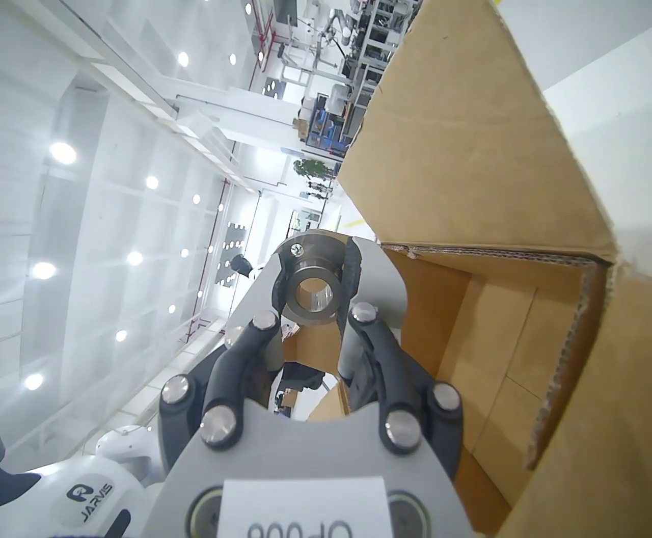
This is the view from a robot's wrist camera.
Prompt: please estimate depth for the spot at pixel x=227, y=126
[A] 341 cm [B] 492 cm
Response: B

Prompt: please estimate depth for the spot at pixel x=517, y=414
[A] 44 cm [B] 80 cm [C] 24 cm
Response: C

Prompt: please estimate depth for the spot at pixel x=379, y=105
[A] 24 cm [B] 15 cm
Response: B

